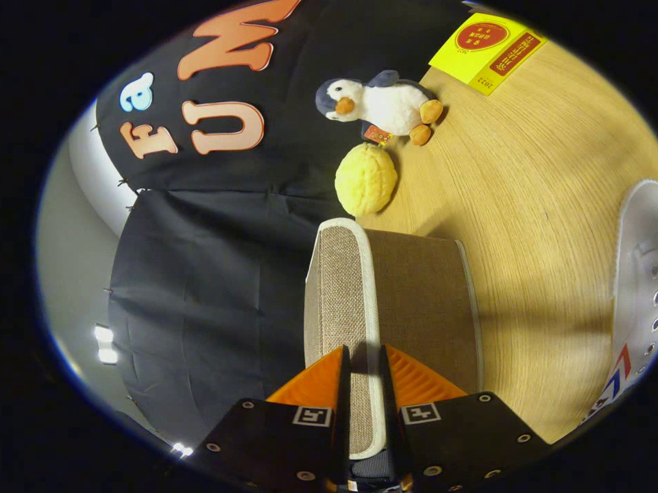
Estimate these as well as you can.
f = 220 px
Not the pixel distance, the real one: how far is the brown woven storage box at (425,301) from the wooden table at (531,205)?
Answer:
approximately 6.4 inches
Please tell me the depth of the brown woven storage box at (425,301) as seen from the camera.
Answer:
approximately 7.6 inches
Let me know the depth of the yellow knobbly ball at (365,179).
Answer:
approximately 16.5 inches
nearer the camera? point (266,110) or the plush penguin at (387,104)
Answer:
the plush penguin at (387,104)
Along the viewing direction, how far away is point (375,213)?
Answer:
approximately 22.2 inches
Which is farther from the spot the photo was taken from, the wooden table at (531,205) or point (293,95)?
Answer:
point (293,95)
